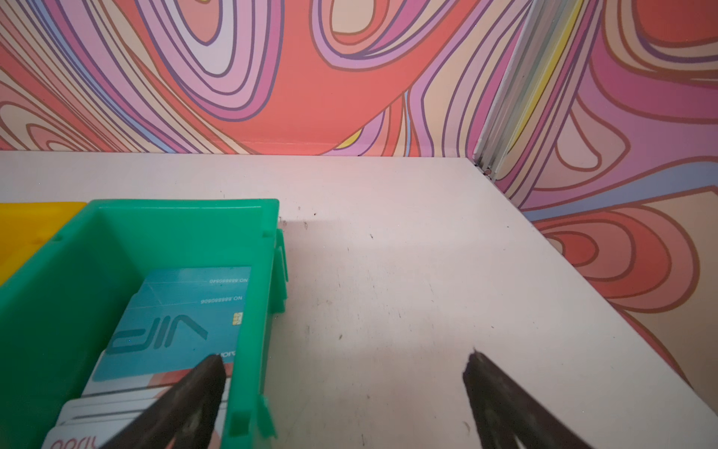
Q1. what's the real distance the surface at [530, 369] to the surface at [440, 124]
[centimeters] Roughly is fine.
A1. approximately 36 cm

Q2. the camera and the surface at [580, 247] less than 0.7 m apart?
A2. yes

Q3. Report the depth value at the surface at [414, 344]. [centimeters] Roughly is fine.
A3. approximately 19 cm

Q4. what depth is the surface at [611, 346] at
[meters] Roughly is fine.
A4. approximately 0.20 m

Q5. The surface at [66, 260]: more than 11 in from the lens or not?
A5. no

